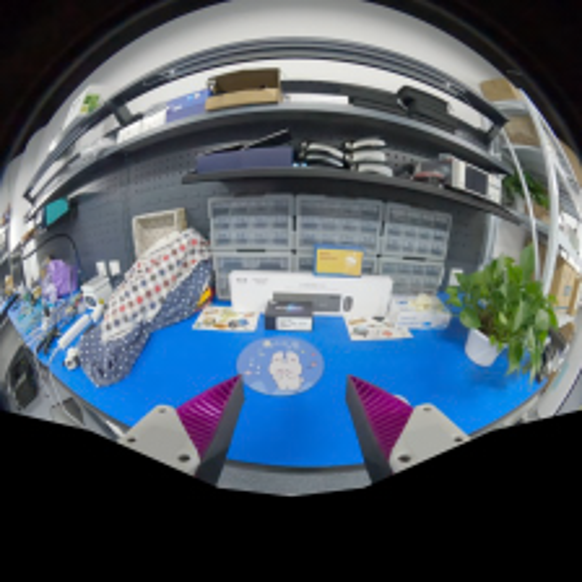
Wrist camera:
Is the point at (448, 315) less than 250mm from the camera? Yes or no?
no
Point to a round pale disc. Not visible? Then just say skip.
(281, 365)
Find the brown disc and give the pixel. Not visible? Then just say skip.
skip
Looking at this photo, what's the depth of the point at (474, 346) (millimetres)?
482mm
